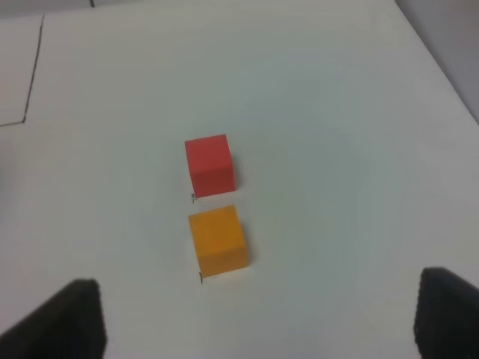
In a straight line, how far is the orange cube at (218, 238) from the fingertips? approx. 254 millimetres
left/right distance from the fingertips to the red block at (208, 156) left 24 millimetres
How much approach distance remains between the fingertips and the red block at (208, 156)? approx. 300 millimetres
